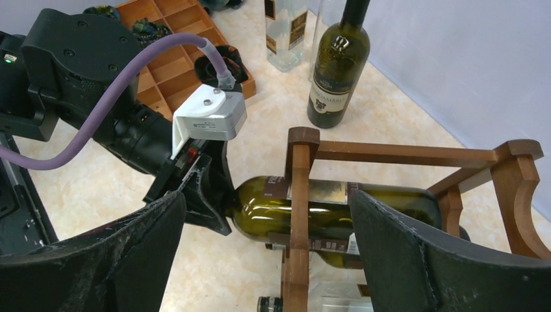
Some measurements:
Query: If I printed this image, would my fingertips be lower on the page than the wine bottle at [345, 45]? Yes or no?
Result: Yes
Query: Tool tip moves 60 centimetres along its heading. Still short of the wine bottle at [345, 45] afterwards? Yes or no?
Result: No
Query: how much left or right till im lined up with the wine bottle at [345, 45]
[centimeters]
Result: 10.1 centimetres right
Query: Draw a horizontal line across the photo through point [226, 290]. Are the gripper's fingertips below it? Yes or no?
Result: No
